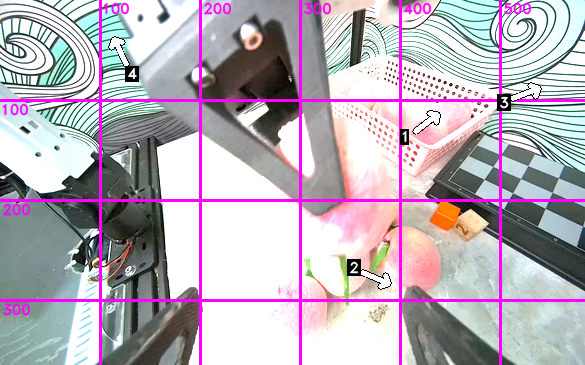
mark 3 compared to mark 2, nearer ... mark 2
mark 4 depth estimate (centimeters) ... 45.2
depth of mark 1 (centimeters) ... 45.5
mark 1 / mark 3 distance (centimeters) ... 17.7
